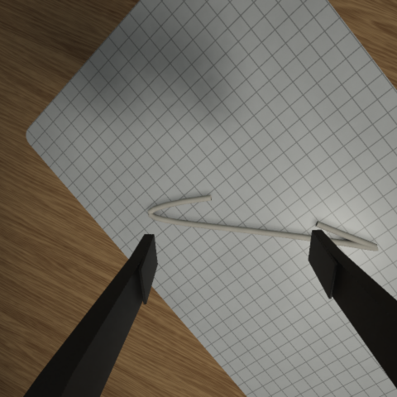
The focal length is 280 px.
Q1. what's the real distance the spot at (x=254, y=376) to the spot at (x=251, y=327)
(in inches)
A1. It's about 2.9 in.

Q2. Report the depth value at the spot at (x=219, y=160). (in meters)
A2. The depth is 0.324 m.

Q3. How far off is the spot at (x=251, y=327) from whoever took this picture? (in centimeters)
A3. Its depth is about 35.7 cm.

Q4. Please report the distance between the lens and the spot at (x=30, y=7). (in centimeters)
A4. Roughly 34.1 cm.

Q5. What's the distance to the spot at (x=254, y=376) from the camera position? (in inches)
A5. 14.6 in, roughly.

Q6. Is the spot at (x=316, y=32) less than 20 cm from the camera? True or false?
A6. False.

